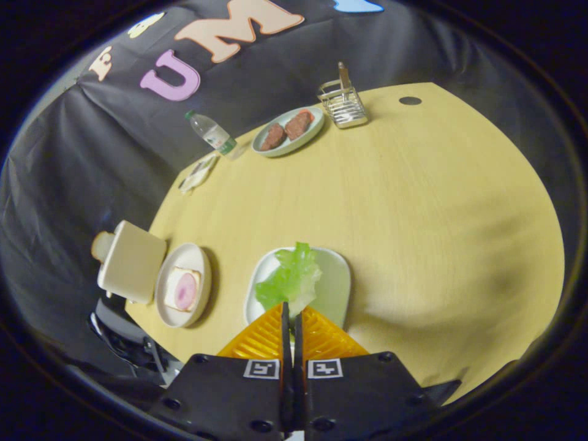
distance camera to the counter at pixel (419, 201) (millimetres):
237
camera distance difference the spot at pixel (196, 172) vs the plate at pixel (168, 276) (millimetres):
276
sensor-to-bottle at pixel (211, 134) distance (millimetres):
502
the spot at pixel (373, 231) depth estimate (millimetres):
249
range the bottle at pixel (211, 134) to the plate at pixel (168, 276) (millimetres):
461
lens-to-spot at pixel (244, 223) distance (millimetres):
393
farther one between the spot at pixel (389, 182) and the spot at pixel (190, 184):
spot at pixel (190, 184)
